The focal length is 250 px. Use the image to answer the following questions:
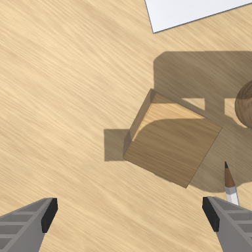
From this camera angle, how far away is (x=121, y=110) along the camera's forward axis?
21.6cm

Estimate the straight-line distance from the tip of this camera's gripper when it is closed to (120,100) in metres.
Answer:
0.129

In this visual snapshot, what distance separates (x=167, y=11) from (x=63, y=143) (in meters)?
0.140

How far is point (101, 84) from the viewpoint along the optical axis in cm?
21.1

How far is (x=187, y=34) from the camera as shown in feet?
0.661

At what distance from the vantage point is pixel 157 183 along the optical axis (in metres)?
0.230

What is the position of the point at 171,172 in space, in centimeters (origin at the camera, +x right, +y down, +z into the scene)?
(3.2, 3.3, 17.3)

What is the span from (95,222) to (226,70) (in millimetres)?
183

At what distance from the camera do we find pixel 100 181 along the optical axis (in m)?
0.230

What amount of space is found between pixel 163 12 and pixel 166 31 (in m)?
0.015

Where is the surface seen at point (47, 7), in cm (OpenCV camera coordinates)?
(-6.3, -9.5, 19.8)

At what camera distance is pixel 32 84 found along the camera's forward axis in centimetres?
21.2

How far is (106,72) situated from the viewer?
0.685ft

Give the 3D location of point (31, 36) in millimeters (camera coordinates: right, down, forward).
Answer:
(-77, -74, 203)

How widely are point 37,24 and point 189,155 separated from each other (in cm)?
15.8

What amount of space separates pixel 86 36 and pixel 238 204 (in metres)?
0.198

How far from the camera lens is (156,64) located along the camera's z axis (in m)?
0.207

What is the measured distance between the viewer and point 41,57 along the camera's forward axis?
8.14 inches

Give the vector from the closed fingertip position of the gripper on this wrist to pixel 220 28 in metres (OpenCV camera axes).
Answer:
(0.075, -0.109, 0.104)
